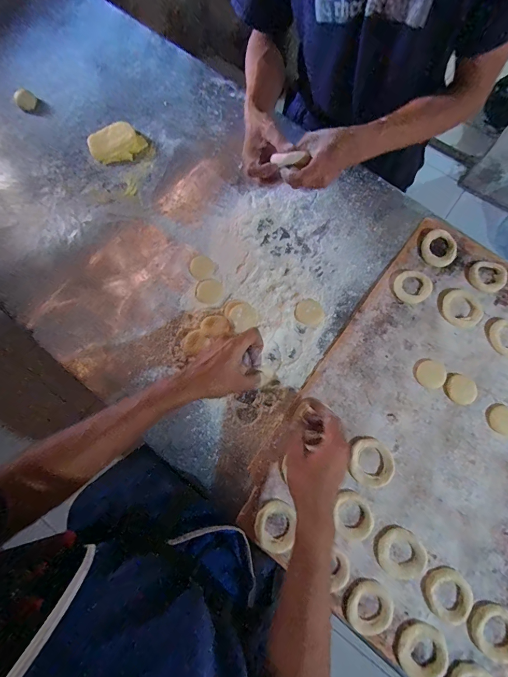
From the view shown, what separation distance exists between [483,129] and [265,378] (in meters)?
1.97

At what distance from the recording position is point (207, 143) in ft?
2.08

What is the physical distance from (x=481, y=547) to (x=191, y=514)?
16.32 inches

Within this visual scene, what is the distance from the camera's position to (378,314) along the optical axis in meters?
0.55

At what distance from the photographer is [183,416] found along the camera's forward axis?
1.682 ft

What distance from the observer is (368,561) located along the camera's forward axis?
0.46 meters

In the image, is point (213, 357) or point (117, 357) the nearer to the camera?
point (213, 357)

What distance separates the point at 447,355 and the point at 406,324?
8.0cm

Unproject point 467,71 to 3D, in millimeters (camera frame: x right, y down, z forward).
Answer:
(315, -393, 476)

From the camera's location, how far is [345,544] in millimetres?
460

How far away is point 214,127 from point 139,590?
29.20 inches

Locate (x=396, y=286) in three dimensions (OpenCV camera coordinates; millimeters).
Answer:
(245, -90, 555)

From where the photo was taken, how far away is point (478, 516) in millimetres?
467

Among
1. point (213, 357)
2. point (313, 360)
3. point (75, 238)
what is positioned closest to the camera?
point (213, 357)

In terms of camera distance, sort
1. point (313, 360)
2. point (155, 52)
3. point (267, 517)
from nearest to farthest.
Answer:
point (267, 517), point (313, 360), point (155, 52)

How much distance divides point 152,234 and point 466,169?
74.45 inches

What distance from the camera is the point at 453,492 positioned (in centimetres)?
47.6

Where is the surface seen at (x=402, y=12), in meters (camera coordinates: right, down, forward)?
(0.200, -0.439, 0.435)

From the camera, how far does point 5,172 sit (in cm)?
63.4

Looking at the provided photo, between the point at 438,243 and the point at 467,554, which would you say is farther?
the point at 438,243

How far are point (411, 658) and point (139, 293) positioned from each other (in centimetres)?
66.7

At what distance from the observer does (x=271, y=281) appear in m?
0.56

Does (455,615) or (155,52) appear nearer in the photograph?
(455,615)
